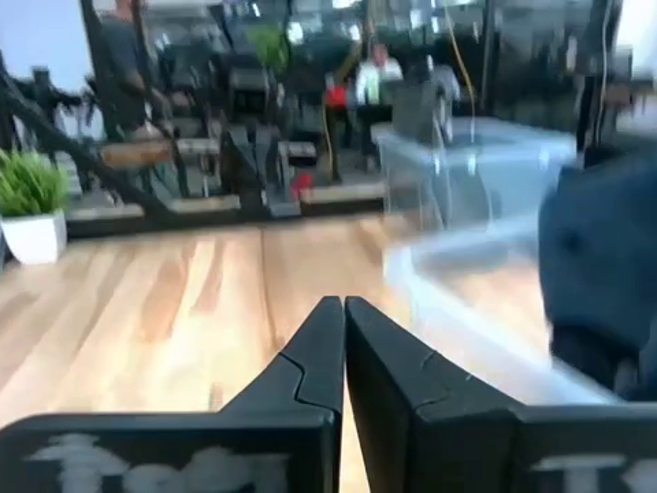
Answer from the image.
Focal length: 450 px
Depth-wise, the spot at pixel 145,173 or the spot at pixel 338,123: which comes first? Comparing the spot at pixel 145,173 and the spot at pixel 338,123, the smaller distance from the camera belongs to the spot at pixel 145,173.
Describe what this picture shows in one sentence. A black robot gripper points out over a light wooden table with a potted plant on the left, clear and white plastic containers and a dark blue item on the right, and a cluttered workspace with people in the background.
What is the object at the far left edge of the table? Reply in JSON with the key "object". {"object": "green plant in a white pot"}
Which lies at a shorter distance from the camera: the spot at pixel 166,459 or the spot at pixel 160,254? Comparing how far the spot at pixel 166,459 and the spot at pixel 160,254 are from the camera, the nearer is the spot at pixel 166,459.
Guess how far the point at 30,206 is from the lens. From the lens, the point at 30,206 is about 23.2 in away.
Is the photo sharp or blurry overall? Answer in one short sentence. The photo is blurry overall.
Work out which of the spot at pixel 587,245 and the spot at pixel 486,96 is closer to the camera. Depth-wise, of the spot at pixel 587,245 and the spot at pixel 486,96, the nearer is the spot at pixel 587,245.
